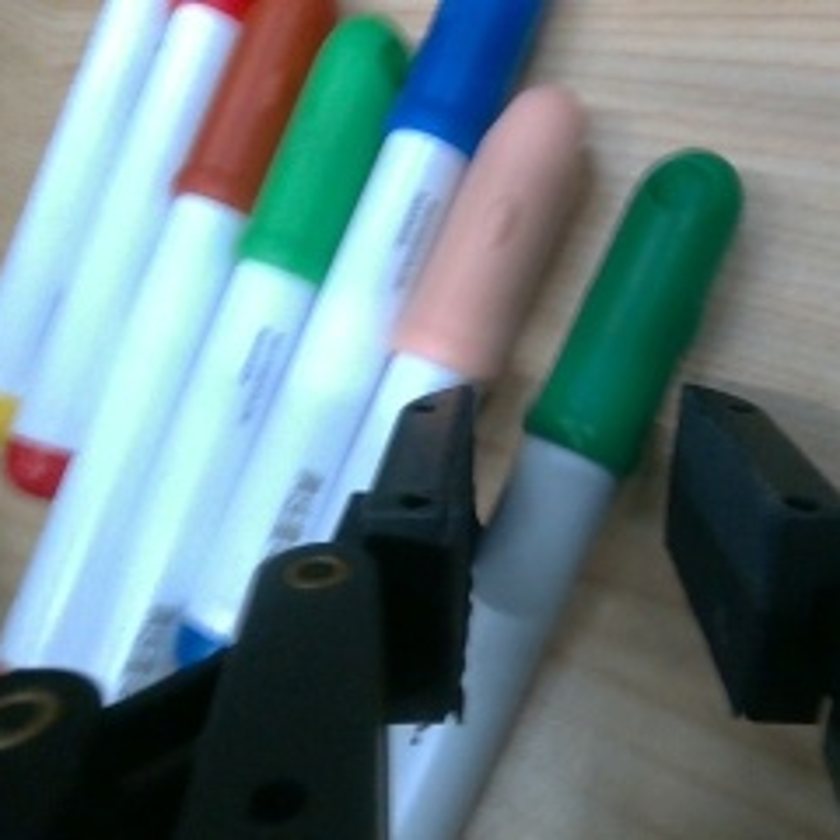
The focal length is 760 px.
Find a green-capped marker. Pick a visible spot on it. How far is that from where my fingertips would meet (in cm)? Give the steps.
Where the fingertips would meet: pixel (559, 463), depth ≈ 11.2 cm
Green-capped marker: pixel (589, 414), depth ≈ 10.3 cm
Ahead = object depth − fingertip depth = 10.3 − 11.2 = -0.9 cm
Right of the fingertips ≈ 0.3 cm
Down from the fingertips ≈ -0.7 cm
Total distance = √(ahead² + right² + down²) = √((-0.9)² + 0.3² + (-0.7)²) = 1.2 cm
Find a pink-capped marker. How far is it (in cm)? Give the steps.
Location: (460, 320)
Edges: (410, 302), (510, 345)
Apparent size = √((510 − 410)² + (345 − 302)²) = 109 px
Real size ≈ 1.6 cm
Distance from the camera = focal length × real size ÷ apparent size = 760 × 1.6 ÷ 109 = 11.2 cm
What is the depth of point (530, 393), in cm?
12.1
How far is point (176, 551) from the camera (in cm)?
11.7
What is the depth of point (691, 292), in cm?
10.6
